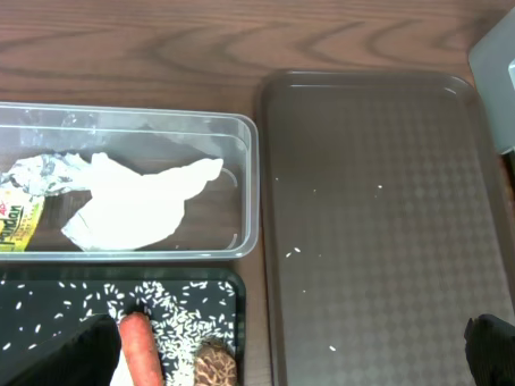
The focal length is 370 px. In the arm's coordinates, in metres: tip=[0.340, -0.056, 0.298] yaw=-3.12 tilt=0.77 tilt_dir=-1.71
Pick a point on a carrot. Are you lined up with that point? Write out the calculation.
Carrot: at (135, 327)
Where the gripper would land if lowered vertically: (247, 323)
Offset right in the picture ≈ -0.103 m
Offset up in the picture ≈ -0.005 m
Picture right, in the arm's axes = (cos(yaw), sin(yaw)) = (cos(-3.12), sin(-3.12)) = (-1.000, -0.022)
Picture up, in the arm's axes = (-sin(yaw), cos(yaw)) = (0.022, -1.000)
Move = offset right · picture right + offset up · picture up = -0.103 · (-1.000, -0.022) + (-0.005) · (0.022, -1.000) = (0.103, 0.007) m
New position = tip + move = (0.340, -0.056) + (0.103, 0.007) = (0.443, -0.049) m
Length of the move = √(0.103² + 0.007²) = 0.103 m
Lined up (within 0.02 m)? 0.103 ≥ 0.02, so no
